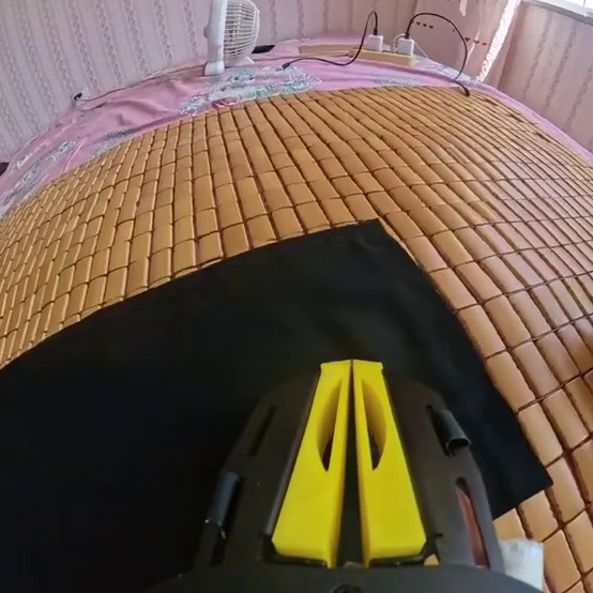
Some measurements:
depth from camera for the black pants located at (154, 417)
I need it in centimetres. roughly 17.2 cm
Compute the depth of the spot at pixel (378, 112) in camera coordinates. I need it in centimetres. roughly 43.8 cm
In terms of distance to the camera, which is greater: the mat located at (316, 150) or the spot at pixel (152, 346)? the mat located at (316, 150)
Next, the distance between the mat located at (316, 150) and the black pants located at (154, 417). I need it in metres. roughly 0.332 m
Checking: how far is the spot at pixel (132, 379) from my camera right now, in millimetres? roughly 192 mm
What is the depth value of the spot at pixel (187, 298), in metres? roughly 0.230 m
